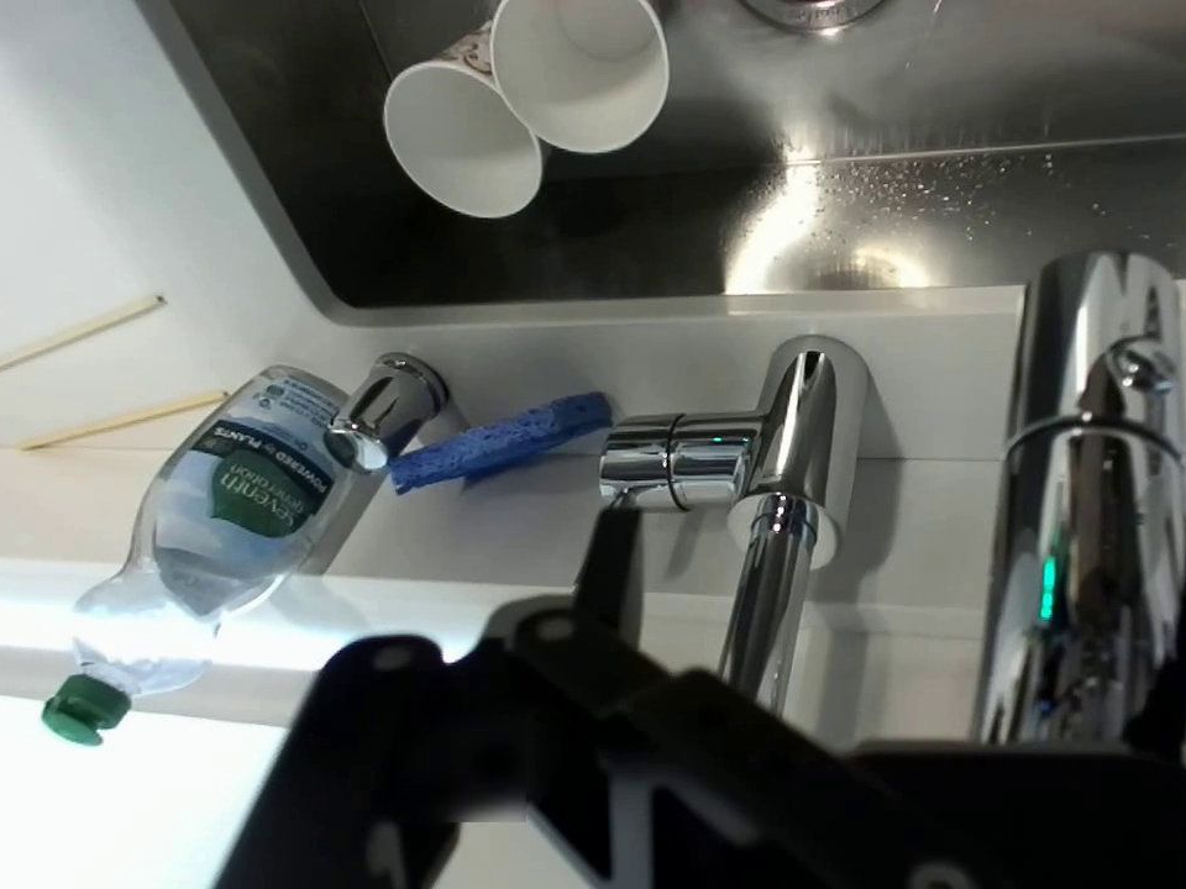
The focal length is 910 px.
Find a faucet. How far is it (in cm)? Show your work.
Pixel: (764, 461)
Endpoints: (603, 455), (839, 538)
Size in pixels = √((839 - 603)² + (538 - 455)²) = 250 px
Physical size ≈ 12.2 cm
Distance from the camera = focal length × physical size / size in pixels = 910 × 12.2 / 250 = 44.4 cm
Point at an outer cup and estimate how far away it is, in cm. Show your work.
Pixel: (467, 150)
Endpoints: (430, 60), (497, 216)
Size in pixels = √((497 - 430)² + (216 - 60)²) = 170 px
Physical size ≈ 8.7 cm
Distance from the camera = focal length × physical size / size in pixels = 910 × 8.7 / 170 = 46.6 cm
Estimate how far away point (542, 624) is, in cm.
11.5
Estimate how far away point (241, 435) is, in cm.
50.4
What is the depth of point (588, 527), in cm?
51.1
